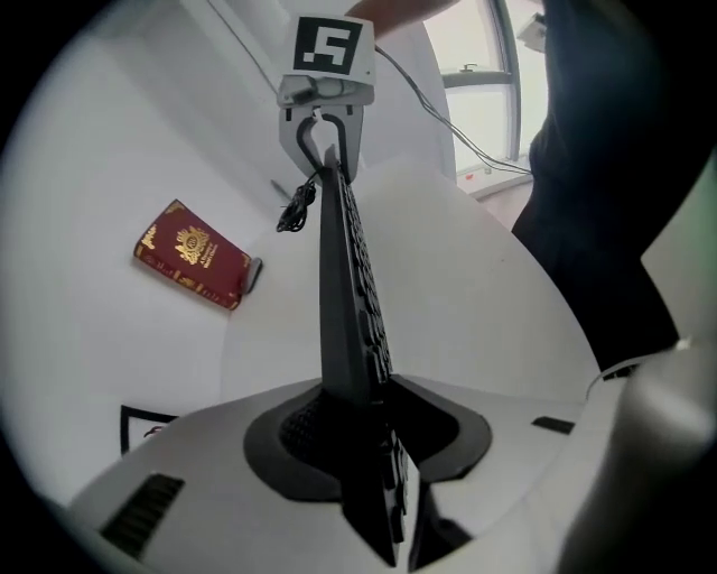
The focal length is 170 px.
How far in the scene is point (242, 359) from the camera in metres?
0.30

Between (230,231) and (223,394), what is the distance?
0.53 m

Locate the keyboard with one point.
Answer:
(342,293)

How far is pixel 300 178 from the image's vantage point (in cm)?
91.7

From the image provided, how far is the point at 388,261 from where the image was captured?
0.822ft

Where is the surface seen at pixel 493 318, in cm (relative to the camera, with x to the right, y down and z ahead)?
(14.5, 3.4, 15.4)

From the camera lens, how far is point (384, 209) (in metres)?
0.31

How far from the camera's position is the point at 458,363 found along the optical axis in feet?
0.50

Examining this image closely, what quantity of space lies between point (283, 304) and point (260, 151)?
967 millimetres

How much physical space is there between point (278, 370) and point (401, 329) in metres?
0.21

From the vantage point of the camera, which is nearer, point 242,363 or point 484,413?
point 484,413

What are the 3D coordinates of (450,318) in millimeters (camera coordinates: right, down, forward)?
(103, 35, 176)

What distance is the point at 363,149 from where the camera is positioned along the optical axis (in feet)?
2.63

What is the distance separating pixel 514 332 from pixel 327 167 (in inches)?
11.38

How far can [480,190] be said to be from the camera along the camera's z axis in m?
1.06

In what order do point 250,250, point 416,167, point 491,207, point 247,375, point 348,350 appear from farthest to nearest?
point 491,207 → point 250,250 → point 416,167 → point 247,375 → point 348,350

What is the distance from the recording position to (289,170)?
855 millimetres

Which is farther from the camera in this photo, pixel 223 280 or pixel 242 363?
pixel 223 280
